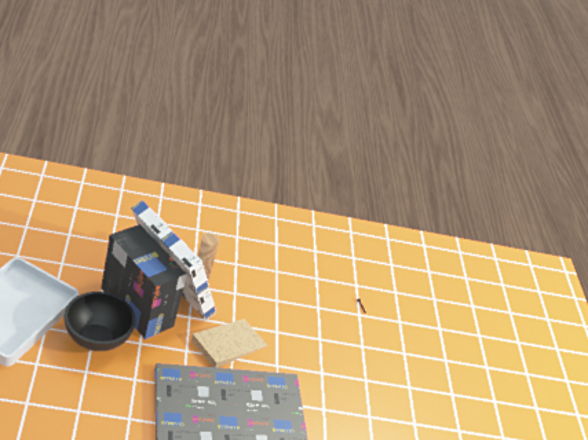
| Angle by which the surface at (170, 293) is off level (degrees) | 90 |
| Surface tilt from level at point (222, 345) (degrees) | 8 |
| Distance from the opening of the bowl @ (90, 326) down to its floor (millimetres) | 33 |
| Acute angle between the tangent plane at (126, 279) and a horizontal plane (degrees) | 90 |
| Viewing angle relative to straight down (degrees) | 52 |
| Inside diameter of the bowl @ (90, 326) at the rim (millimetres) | 74 |
